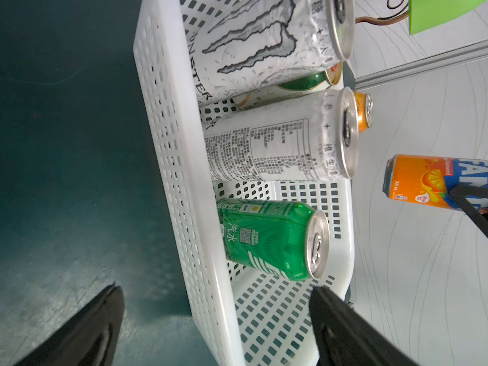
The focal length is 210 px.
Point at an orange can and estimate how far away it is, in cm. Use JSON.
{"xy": [420, 179], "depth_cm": 27.8}
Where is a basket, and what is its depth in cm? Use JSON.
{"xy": [250, 312], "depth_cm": 24.0}
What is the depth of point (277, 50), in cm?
12.1
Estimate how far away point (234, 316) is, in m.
0.119
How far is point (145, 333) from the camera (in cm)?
19.1
